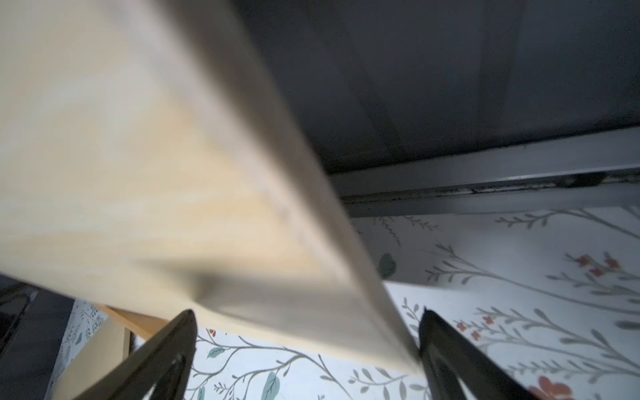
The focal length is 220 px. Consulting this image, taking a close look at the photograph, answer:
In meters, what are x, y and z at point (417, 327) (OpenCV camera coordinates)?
(0.067, 0.076, 0.138)

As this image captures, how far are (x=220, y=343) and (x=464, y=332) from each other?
22.0cm

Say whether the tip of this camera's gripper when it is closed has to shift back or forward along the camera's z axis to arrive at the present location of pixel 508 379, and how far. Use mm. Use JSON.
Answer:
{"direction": "back", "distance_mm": 35}

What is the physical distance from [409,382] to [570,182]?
13.7cm

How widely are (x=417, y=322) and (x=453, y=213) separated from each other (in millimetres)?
67

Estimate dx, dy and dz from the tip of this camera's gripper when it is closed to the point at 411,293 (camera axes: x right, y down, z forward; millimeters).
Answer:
(65, 7, 49)

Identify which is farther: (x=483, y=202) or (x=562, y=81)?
(x=483, y=202)

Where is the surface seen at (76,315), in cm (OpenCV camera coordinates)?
(-54.3, 25.9, 52.3)

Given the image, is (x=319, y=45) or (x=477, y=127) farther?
(x=477, y=127)

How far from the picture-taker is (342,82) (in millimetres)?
106

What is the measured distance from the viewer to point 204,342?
0.246 meters

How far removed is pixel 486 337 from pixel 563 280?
0.146 ft

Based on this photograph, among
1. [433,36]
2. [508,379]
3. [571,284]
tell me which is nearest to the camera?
[508,379]

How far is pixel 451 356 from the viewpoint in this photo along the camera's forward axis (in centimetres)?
7.4

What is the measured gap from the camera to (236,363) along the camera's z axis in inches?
8.39

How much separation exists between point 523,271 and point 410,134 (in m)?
0.091

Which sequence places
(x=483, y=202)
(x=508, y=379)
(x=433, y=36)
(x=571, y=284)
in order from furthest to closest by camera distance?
(x=483, y=202) > (x=571, y=284) > (x=433, y=36) > (x=508, y=379)

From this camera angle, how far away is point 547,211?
0.117 metres

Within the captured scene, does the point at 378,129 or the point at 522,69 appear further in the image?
the point at 378,129

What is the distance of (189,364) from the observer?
8.9cm

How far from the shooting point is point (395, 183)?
171 mm

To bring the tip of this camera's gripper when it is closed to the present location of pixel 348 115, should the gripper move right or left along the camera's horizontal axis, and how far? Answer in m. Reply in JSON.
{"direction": "right", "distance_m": 0.021}

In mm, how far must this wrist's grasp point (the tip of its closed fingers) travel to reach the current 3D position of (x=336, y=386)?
97

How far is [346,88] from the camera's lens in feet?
0.358

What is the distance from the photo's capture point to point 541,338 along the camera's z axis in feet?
0.355

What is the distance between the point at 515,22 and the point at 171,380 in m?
0.165

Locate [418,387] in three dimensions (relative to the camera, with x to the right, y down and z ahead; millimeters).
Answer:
(63, 104, 130)
